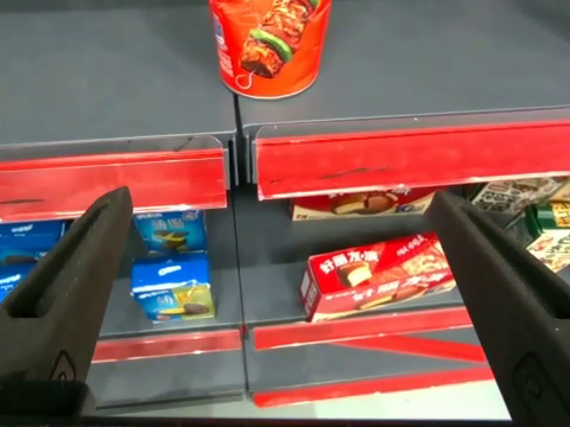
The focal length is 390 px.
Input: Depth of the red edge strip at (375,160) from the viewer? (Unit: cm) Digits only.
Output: 24.5
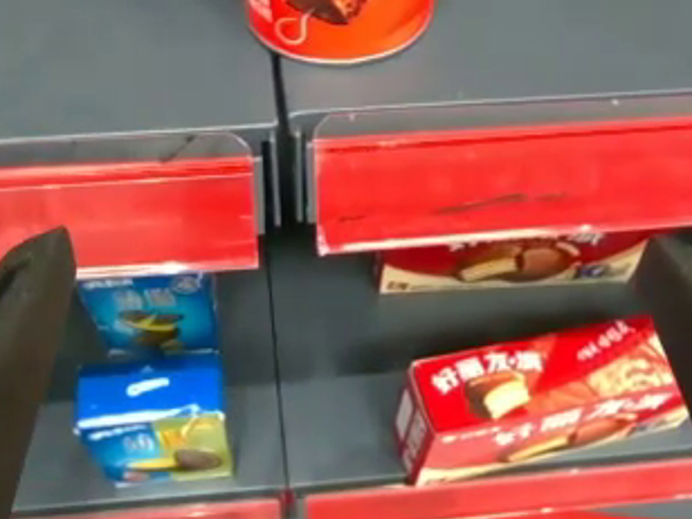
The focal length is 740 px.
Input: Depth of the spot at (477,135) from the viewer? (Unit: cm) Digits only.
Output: 23.3
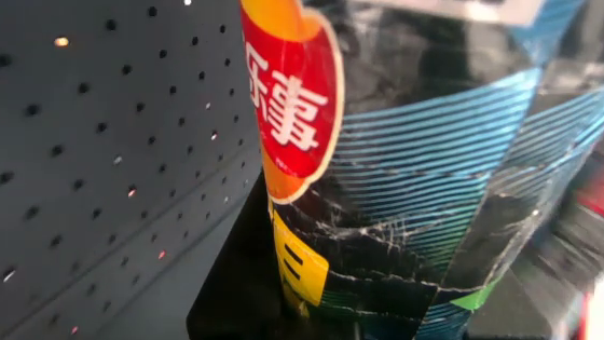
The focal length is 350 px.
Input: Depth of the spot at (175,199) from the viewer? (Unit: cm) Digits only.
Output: 27.3
